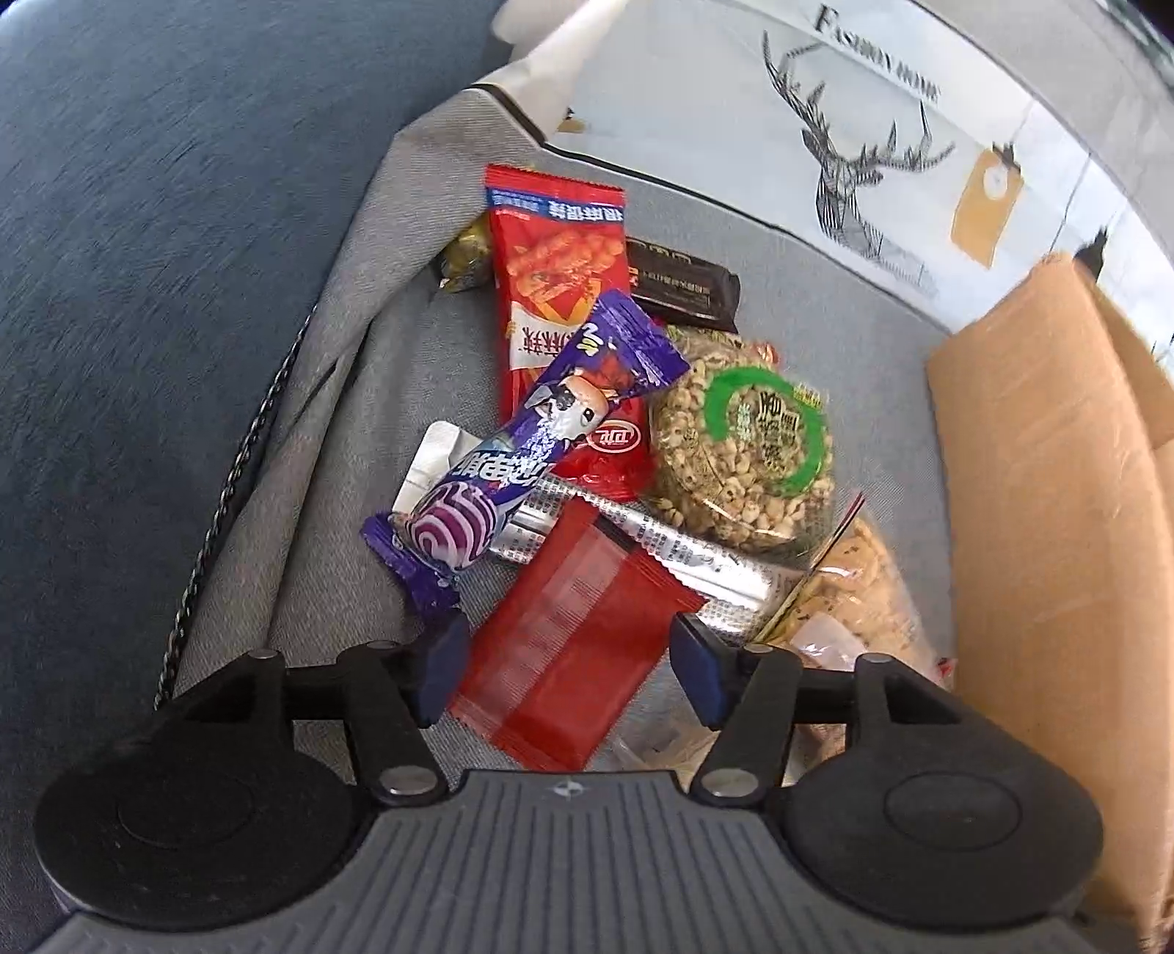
- Sorting by position in the frame with the highest in the image listed first, which of the purple candy wrapper at x=514, y=448 or the red wrapper at x=580, y=624 comes first?
- The purple candy wrapper.
- Which has less clearance from the photo's bottom edge, the purple candy wrapper at x=514, y=448 or the red wrapper at x=580, y=624?
- The red wrapper.
